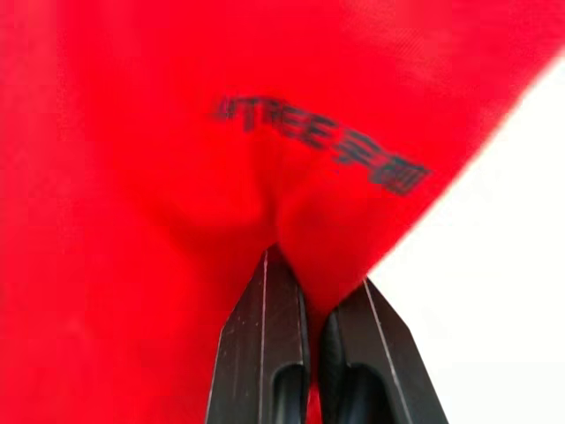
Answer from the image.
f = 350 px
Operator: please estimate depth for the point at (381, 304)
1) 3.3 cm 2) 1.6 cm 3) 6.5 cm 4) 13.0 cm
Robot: 3
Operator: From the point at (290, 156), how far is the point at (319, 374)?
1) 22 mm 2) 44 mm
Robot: 2
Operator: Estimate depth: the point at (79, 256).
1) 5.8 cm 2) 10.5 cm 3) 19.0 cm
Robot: 2
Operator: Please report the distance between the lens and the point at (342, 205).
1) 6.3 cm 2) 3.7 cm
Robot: 1
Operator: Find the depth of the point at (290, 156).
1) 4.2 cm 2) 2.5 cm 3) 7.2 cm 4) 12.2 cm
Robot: 3
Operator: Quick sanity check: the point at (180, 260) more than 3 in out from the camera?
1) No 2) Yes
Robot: 2
